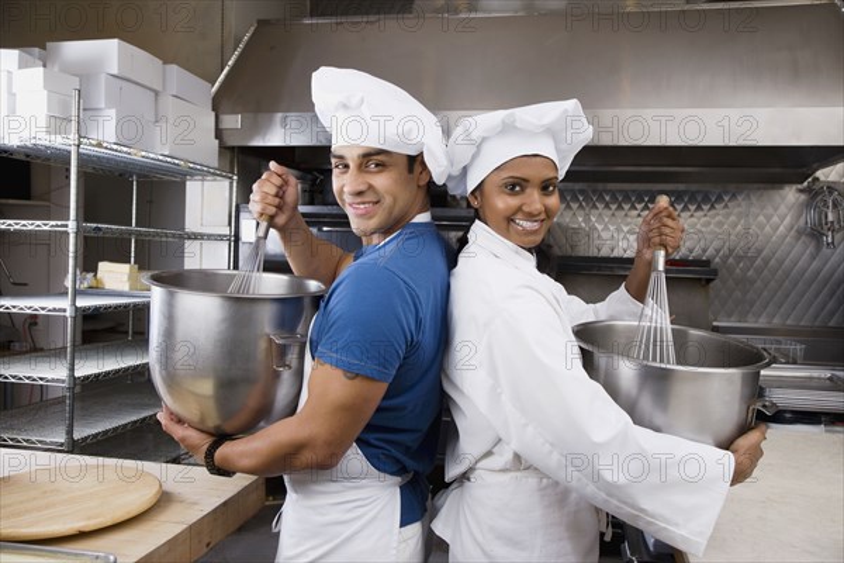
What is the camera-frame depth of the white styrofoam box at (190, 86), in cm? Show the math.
Edge pixels: (163, 76), (211, 95)
Physical size across the line of sight ≈ 24.3 cm
Size in the image = sqrt((211 - 163)^2 + (95 - 76)^2) = 52 px
Focal length ≈ 610 px
Distance = focal length * physical size / size in the image = 610 * 24.3 / 52 = 285.1 cm
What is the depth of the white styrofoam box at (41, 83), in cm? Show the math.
Edge pixels: (12, 79), (79, 83)
Physical size across the line of sight ≈ 23.7 cm
Size in the image = sqrt((79 - 12)^2 + (83 - 79)^2) = 67 px
Distance = focal length * physical size / size in the image = 610 * 23.7 / 67 = 215.8 cm
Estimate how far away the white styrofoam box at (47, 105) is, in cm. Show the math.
Edge pixels: (15, 101), (72, 104)
Physical size across the line of sight ≈ 19.8 cm
Size in the image = sqrt((72 - 15)^2 + (104 - 101)^2) = 57 px
Distance = focal length * physical size / size in the image = 610 * 19.8 / 57 = 211.9 cm
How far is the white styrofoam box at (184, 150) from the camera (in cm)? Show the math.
Edge pixels: (158, 152), (219, 152)
Physical size across the line of sight ≈ 28.3 cm
Size in the image = 219 - 158 = 61 px
Distance = focal length * physical size / size in the image = 610 * 28.3 / 61 = 283.0 cm
